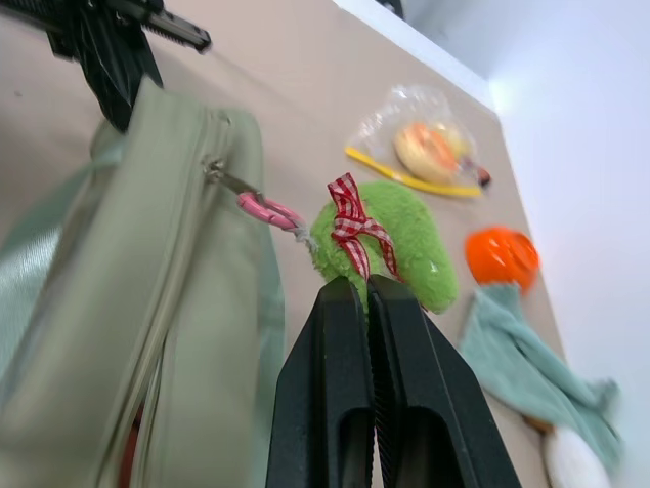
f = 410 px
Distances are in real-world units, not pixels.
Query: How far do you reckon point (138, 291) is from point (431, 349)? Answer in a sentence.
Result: It's about 9.6 centimeters.
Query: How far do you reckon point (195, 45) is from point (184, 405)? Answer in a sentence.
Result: It's about 20.8 centimeters.
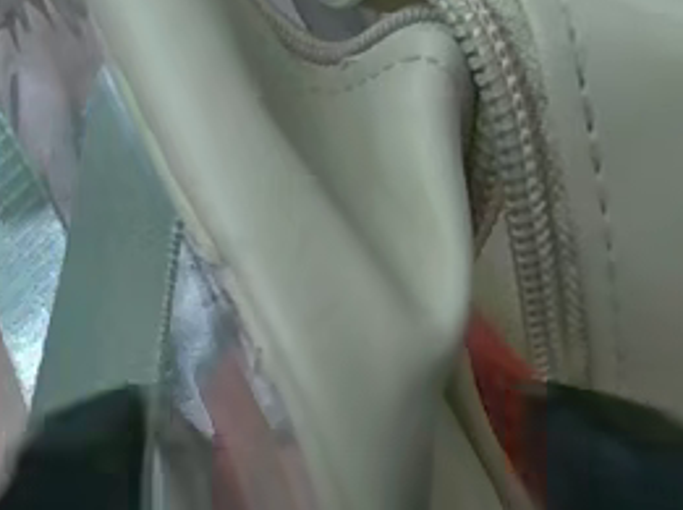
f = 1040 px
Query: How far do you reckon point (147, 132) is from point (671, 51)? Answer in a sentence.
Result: It's about 4.8 centimeters.
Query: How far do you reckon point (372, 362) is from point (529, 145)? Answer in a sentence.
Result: It's about 2.7 centimeters.
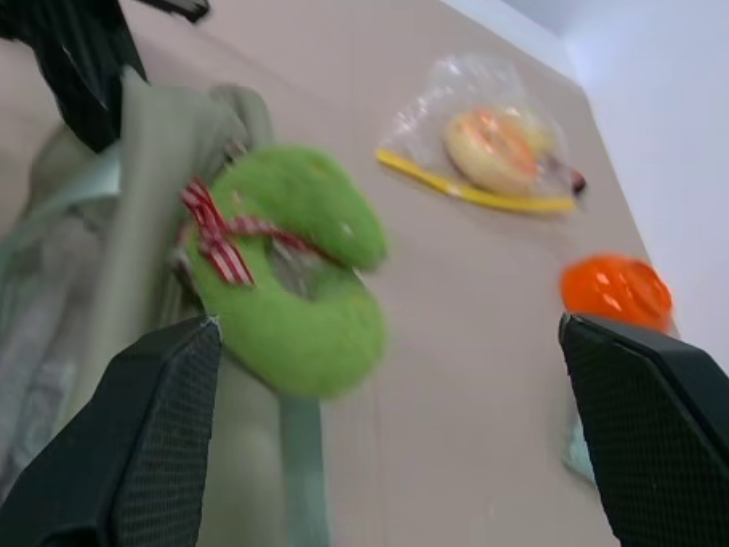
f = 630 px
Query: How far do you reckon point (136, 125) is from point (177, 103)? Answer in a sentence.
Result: It's about 1.4 centimeters.
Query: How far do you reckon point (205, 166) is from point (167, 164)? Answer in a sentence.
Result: It's about 1.2 centimeters.
